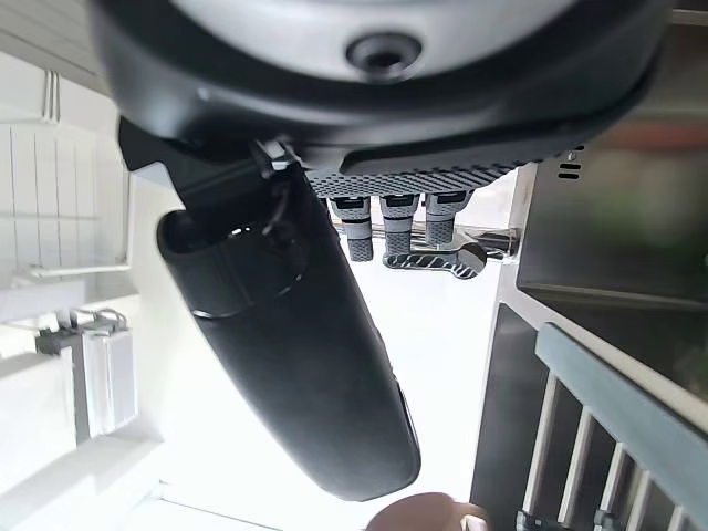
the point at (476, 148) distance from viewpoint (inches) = 2.4
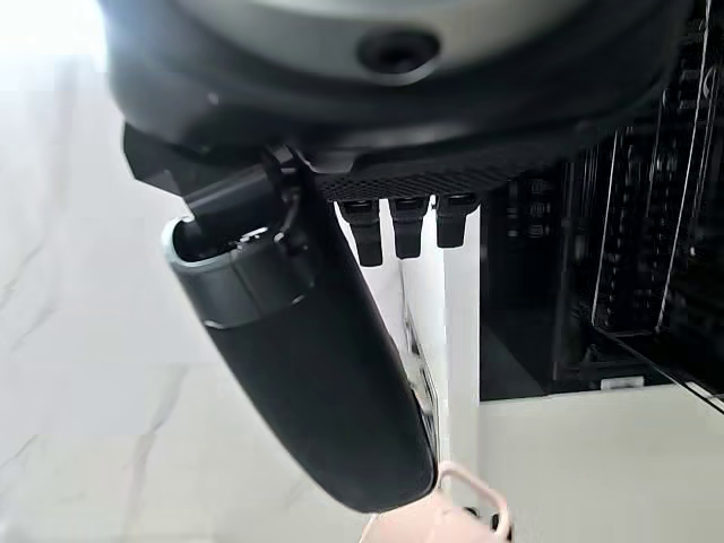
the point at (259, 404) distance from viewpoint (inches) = 3.3
